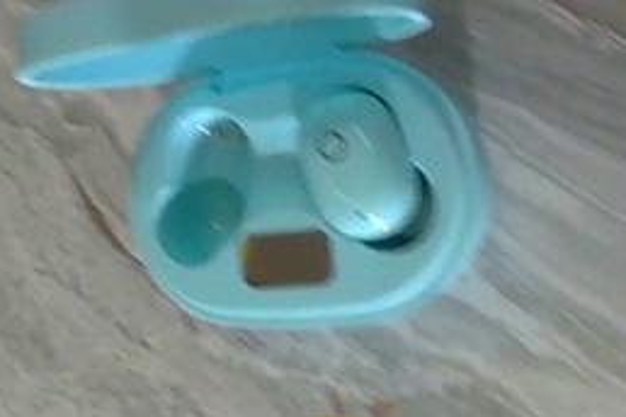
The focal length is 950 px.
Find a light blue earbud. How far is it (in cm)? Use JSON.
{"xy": [360, 175], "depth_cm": 13.2}
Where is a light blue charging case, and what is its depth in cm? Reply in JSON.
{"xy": [219, 8], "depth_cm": 11.1}
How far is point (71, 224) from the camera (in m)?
0.188
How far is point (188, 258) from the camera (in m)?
0.153
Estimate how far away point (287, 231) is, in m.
0.143
